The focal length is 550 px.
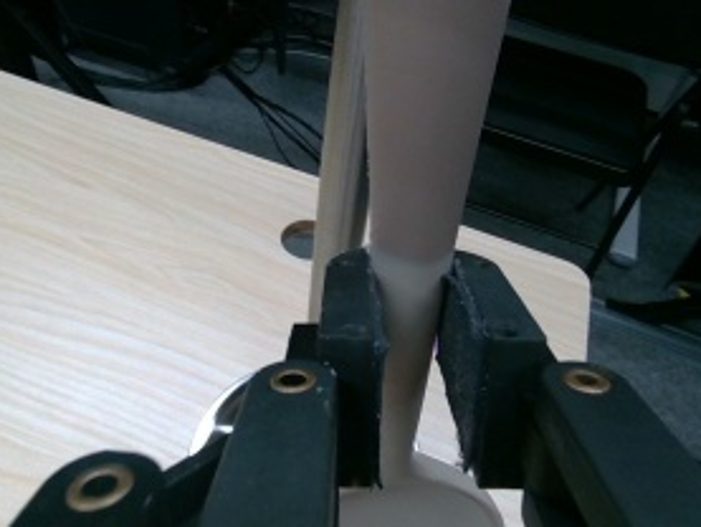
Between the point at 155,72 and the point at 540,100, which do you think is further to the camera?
the point at 155,72

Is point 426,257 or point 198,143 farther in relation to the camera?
point 198,143

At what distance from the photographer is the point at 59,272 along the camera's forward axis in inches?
17.51

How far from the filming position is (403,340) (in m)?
0.097

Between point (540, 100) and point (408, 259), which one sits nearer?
point (408, 259)

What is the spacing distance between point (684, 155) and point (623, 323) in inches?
40.06

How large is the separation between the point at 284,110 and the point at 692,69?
49.64 inches

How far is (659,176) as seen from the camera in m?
1.934

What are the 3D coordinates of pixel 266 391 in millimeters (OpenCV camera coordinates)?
(-11, 16, 70)

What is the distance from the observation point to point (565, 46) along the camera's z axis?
56.75 inches

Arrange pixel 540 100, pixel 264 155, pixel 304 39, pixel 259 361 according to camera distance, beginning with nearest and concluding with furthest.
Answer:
pixel 259 361 < pixel 540 100 < pixel 264 155 < pixel 304 39

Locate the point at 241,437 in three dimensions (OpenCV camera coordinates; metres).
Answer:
(-0.012, 0.020, 0.062)

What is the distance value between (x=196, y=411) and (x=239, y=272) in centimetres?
13.1

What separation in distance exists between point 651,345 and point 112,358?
4.444ft

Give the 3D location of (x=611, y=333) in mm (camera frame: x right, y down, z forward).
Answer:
(665, 178, 1386)

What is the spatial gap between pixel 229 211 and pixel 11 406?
0.779 ft

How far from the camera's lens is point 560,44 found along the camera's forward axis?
1.444 m

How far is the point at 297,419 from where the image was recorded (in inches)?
2.56

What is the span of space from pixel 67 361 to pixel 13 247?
0.131m

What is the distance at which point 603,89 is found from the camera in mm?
1331

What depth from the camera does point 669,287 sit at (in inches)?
60.90

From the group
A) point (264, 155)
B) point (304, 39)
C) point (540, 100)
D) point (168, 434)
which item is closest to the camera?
point (168, 434)

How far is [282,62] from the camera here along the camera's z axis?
6.720 feet
